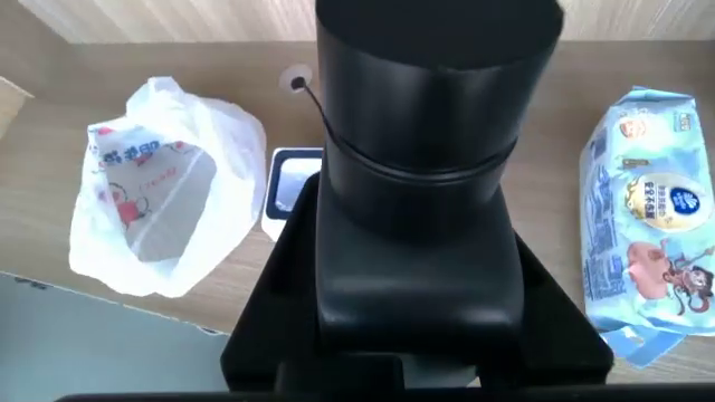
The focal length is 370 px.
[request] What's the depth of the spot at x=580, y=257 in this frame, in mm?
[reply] 401 millimetres
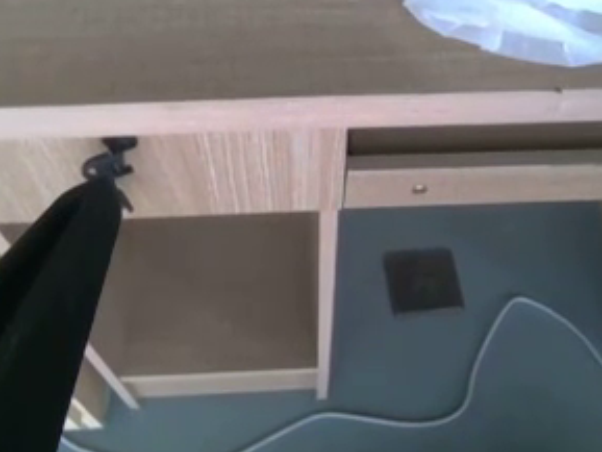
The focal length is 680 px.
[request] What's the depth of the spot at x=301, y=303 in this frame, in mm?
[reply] 953 millimetres
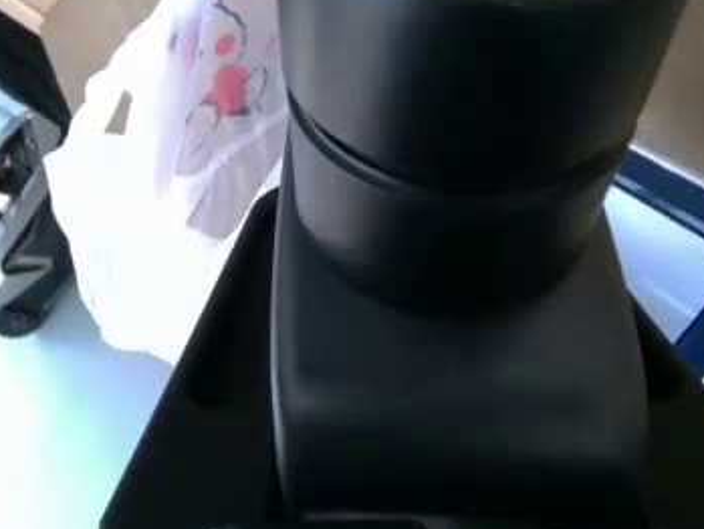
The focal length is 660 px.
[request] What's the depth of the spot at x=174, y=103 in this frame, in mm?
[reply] 393 millimetres
